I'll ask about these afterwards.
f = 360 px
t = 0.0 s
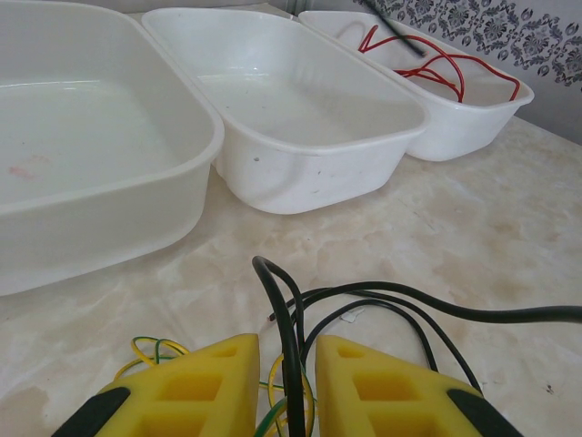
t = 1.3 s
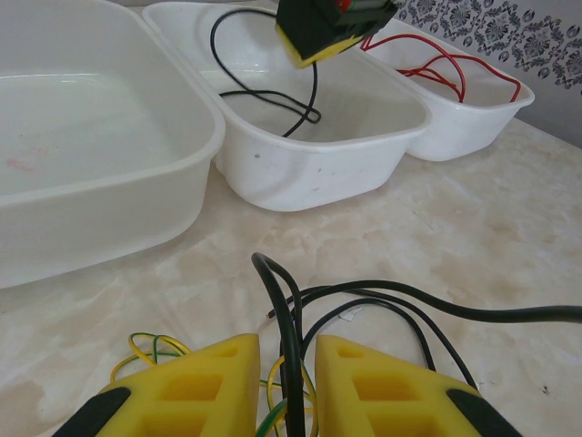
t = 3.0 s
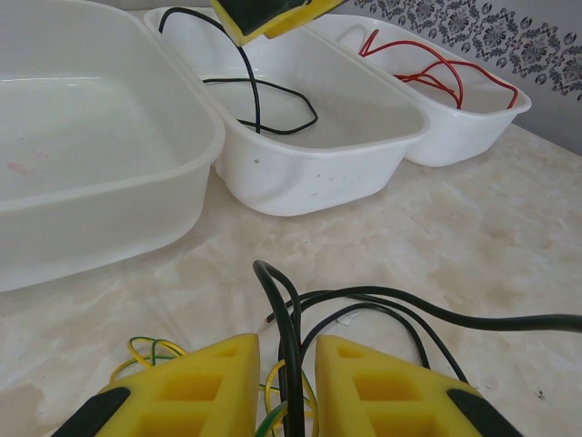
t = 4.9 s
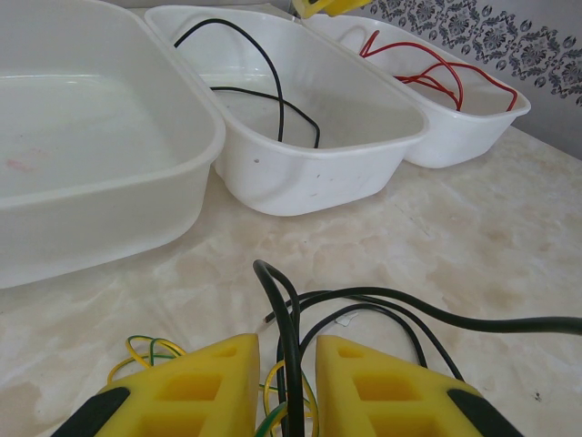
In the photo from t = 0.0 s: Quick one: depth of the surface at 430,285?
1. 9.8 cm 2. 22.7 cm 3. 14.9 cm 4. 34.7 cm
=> 2
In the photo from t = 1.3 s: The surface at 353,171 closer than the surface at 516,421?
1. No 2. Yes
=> 1
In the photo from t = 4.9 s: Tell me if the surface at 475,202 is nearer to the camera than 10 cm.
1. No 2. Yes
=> 1
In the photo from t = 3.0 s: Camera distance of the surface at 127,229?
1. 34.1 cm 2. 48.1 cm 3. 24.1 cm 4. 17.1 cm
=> 4
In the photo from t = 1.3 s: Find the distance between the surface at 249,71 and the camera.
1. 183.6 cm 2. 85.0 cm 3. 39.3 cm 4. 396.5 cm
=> 3
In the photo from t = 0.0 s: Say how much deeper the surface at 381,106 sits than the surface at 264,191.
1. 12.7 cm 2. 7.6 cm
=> 2
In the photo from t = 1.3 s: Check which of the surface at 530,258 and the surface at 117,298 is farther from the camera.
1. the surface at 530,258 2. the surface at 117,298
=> 1
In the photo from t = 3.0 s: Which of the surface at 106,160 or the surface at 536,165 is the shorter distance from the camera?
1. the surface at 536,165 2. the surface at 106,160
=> 2
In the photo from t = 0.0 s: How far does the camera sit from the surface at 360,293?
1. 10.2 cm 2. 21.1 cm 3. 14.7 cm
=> 2
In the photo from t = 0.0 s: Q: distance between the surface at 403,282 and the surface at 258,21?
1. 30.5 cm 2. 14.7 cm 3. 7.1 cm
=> 1
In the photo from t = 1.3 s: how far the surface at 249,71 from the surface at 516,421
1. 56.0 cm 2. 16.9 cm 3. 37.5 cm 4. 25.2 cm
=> 3
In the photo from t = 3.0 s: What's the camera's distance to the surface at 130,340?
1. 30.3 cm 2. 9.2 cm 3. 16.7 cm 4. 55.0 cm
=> 3
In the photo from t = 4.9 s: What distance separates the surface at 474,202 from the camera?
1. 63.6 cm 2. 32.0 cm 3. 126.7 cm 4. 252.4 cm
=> 2
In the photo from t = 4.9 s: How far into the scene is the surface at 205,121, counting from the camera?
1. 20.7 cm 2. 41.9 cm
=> 1
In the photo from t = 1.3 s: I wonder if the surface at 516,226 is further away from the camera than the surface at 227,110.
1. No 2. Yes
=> 2
